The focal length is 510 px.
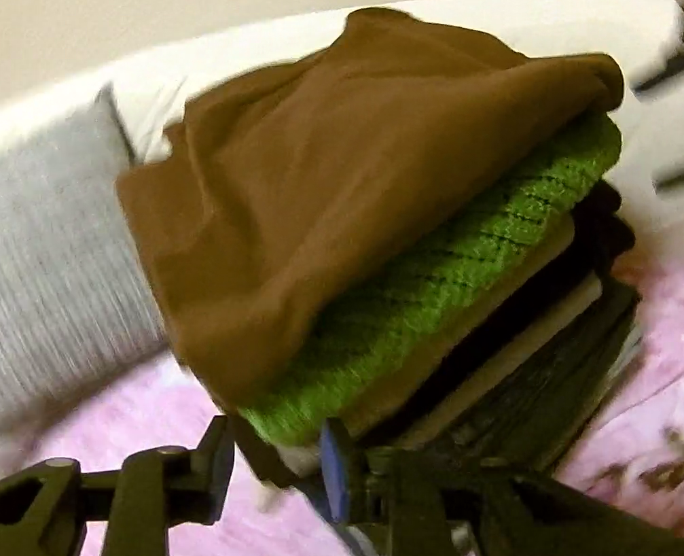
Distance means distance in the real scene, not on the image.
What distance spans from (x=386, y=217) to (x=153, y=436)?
0.48m

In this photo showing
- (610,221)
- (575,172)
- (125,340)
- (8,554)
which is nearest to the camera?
(8,554)

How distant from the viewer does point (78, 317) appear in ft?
1.89

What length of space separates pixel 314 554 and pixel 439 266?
33.2 cm

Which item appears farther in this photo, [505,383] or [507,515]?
[505,383]

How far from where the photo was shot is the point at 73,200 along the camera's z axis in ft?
2.05

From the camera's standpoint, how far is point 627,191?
0.49 m

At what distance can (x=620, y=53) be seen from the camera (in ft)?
1.43

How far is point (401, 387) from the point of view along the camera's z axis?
244 millimetres

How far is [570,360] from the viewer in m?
0.36

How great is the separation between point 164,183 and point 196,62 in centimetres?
49.2

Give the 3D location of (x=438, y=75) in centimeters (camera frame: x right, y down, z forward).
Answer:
(5.6, -11.3, 26.9)

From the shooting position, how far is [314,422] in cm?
21.5

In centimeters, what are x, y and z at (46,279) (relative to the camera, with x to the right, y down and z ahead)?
(-37.1, -0.3, 57.4)

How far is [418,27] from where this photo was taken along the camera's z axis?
0.33 metres

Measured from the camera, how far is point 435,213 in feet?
0.71

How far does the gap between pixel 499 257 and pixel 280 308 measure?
108 mm

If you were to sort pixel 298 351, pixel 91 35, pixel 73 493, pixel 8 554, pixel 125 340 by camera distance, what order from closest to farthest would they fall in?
pixel 8 554
pixel 73 493
pixel 298 351
pixel 125 340
pixel 91 35

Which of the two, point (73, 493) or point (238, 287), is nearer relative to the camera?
point (73, 493)

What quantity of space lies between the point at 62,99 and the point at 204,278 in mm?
843

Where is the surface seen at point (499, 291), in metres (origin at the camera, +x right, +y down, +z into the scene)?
(0.080, 0.006, 0.253)

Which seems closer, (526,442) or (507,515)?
(507,515)
